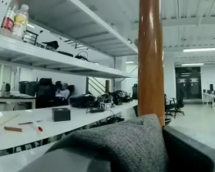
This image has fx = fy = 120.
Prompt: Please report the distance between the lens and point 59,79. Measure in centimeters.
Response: 487.6 cm.

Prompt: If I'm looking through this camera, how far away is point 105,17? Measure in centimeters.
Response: 255.3 cm.

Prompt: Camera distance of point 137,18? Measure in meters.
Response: 2.458 m.

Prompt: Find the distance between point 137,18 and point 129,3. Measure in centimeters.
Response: 59.1 cm.

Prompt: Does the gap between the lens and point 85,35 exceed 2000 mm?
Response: No.

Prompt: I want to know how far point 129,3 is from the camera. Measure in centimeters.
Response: 194.7 cm.

